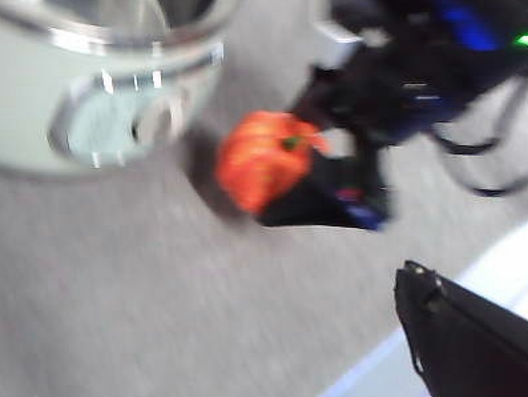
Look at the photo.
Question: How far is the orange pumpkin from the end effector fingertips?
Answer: 0.267m.

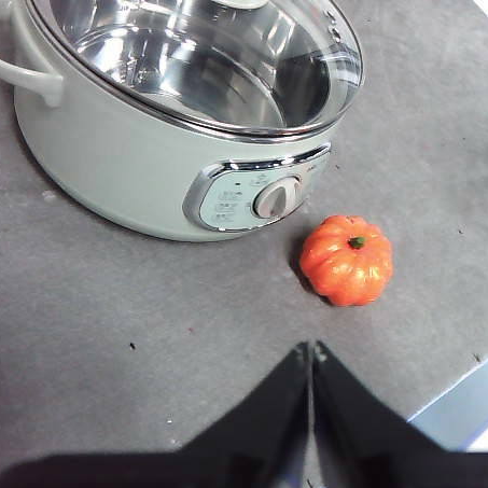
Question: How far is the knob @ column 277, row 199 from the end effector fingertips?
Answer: 0.241m.

